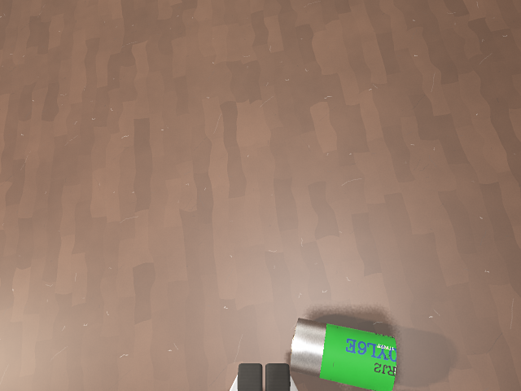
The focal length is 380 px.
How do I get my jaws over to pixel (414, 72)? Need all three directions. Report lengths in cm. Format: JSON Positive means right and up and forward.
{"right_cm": 12.7, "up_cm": 11.6, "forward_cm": 21.9}

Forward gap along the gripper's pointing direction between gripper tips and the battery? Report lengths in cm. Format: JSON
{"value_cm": 8.0}

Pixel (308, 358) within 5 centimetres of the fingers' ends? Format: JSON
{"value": false}

